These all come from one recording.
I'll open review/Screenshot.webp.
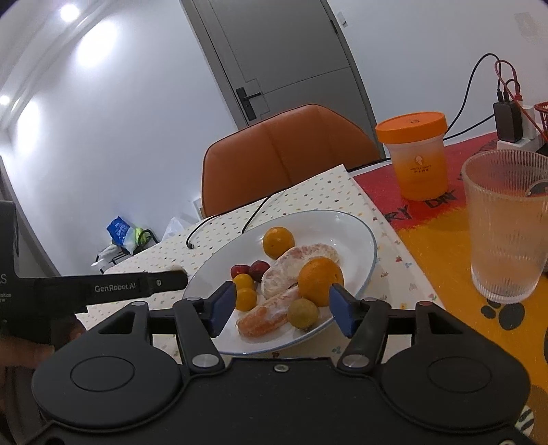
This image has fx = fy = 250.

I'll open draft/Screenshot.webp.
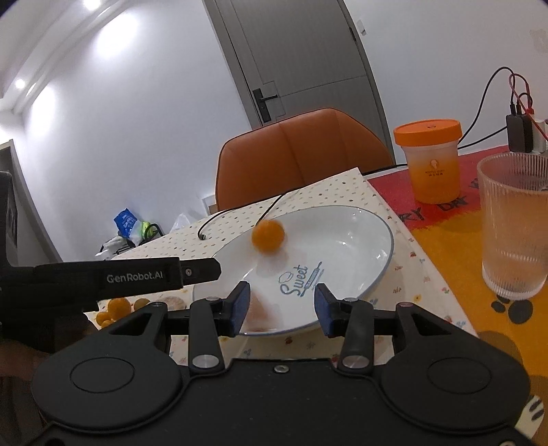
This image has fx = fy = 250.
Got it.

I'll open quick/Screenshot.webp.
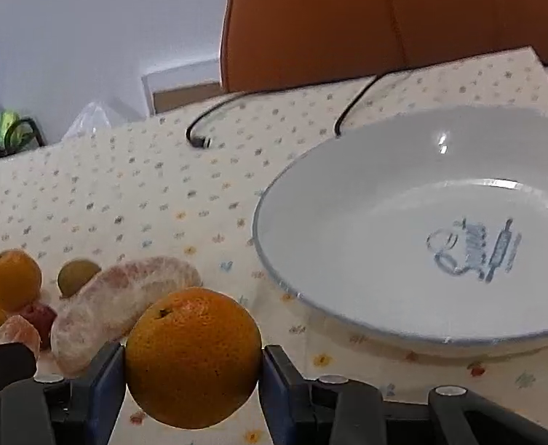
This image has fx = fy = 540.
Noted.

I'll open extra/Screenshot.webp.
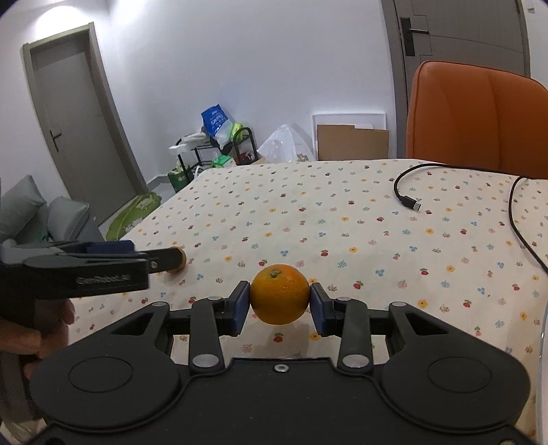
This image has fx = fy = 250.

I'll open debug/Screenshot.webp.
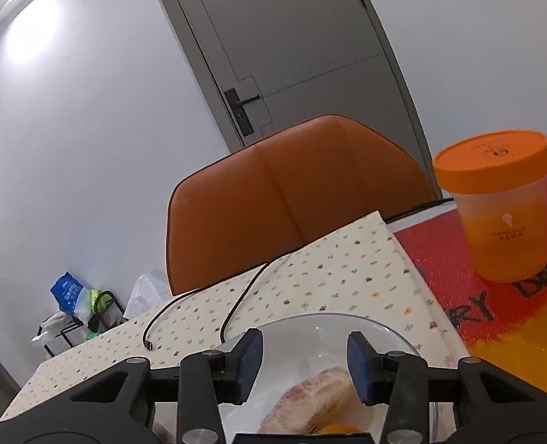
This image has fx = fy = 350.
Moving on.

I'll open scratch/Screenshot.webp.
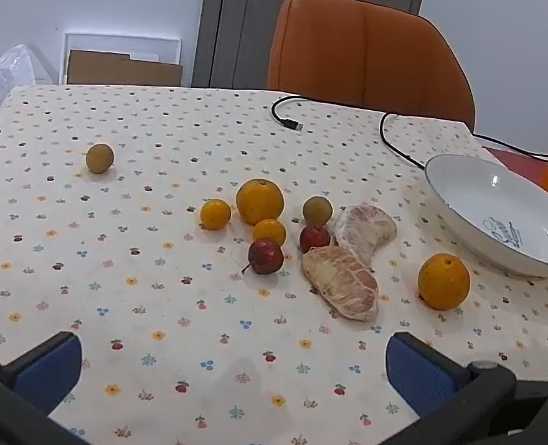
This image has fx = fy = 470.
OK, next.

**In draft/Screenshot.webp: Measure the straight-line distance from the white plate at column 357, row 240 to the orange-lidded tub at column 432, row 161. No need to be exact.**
Approximately 15 centimetres.

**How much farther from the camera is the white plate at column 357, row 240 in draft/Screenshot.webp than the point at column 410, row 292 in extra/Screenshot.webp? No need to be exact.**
10 centimetres.

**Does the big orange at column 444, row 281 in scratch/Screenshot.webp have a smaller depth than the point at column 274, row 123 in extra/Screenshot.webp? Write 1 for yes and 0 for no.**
1

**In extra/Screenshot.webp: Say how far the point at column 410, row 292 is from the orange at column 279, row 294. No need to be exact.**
Approximately 11 centimetres.

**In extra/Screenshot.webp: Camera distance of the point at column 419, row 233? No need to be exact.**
Approximately 22 centimetres.

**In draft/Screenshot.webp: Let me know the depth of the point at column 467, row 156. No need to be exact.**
Approximately 42 centimetres.

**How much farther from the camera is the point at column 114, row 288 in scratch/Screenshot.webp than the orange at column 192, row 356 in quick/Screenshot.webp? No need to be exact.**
16 centimetres.

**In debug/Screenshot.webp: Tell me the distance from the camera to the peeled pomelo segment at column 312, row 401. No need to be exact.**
Approximately 19 centimetres.

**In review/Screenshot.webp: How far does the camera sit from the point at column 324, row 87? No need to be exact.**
Approximately 148 centimetres.

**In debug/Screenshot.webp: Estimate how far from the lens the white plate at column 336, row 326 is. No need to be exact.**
Approximately 24 centimetres.

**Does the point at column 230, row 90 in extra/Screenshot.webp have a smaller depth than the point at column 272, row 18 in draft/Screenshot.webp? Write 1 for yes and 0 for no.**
0

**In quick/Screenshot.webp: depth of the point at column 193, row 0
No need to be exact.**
Approximately 165 centimetres.

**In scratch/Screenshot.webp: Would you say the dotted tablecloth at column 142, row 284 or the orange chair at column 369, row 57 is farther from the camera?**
The orange chair.

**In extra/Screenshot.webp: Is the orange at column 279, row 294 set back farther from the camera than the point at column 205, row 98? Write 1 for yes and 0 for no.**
0

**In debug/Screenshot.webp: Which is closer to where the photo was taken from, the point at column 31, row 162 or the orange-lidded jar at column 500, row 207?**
The orange-lidded jar at column 500, row 207.

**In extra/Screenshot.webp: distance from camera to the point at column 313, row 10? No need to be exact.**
Approximately 108 centimetres.

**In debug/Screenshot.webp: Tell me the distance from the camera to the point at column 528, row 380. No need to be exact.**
Approximately 15 centimetres.

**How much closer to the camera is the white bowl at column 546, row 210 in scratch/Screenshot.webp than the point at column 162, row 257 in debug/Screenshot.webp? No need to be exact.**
132 centimetres.

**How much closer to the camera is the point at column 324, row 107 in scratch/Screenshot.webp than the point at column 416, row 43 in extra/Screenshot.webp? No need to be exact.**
31 centimetres.

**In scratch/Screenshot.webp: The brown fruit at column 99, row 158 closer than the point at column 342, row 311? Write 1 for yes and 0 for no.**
0

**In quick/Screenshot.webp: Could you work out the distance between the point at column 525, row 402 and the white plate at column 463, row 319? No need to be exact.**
Approximately 5 centimetres.

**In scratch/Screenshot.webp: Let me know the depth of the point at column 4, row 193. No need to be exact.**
Approximately 34 centimetres.

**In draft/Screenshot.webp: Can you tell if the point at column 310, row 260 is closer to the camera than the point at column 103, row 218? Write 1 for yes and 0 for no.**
1

